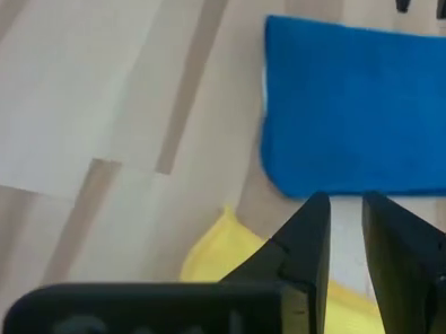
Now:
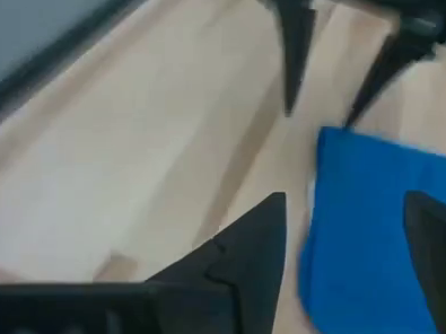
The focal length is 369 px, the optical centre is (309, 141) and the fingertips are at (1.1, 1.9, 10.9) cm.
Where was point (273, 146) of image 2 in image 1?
[223, 41]
